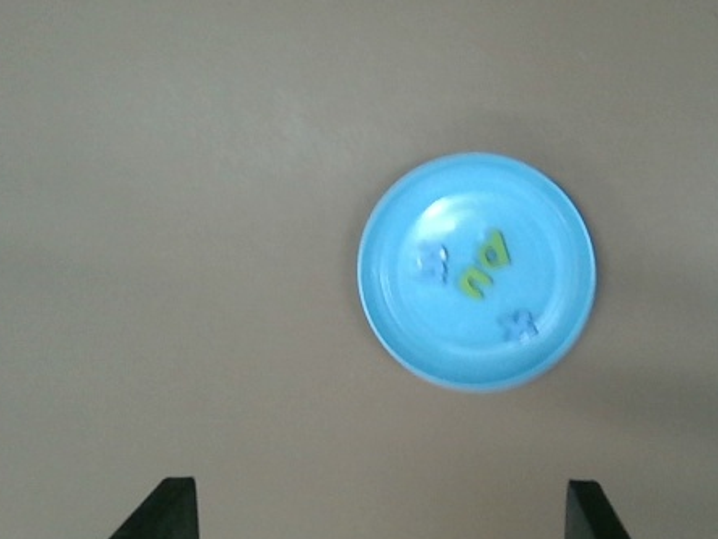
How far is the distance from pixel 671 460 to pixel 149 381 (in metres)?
0.49

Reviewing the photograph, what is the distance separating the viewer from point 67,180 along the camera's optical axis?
617mm

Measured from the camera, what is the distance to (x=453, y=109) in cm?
53.6

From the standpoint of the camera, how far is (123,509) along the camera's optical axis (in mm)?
643

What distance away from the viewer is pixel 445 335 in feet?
1.81

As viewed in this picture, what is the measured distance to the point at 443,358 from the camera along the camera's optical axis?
0.55 m

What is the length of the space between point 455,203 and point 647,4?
0.742 feet

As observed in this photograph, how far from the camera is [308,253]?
576mm

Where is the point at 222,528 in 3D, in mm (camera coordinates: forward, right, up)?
(623, -133, -253)

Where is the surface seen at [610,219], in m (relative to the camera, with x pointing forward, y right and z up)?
(0.517, 0.215, 0.043)

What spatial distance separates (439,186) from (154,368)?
322mm

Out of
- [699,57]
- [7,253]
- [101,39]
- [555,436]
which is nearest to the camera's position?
[699,57]

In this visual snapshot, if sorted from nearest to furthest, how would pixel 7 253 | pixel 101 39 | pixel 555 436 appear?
pixel 555 436 → pixel 101 39 → pixel 7 253

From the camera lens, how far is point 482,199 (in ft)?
1.74

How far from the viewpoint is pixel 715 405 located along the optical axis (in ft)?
1.69

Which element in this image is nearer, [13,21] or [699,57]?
[699,57]

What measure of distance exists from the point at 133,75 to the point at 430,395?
1.304 feet

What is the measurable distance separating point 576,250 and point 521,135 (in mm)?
109

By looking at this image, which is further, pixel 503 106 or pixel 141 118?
pixel 141 118

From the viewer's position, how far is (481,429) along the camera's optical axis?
559mm

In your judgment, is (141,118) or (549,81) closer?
(549,81)

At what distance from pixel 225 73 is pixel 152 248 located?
174mm

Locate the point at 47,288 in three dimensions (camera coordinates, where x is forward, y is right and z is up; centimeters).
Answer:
(63.3, -29.8, -1.9)
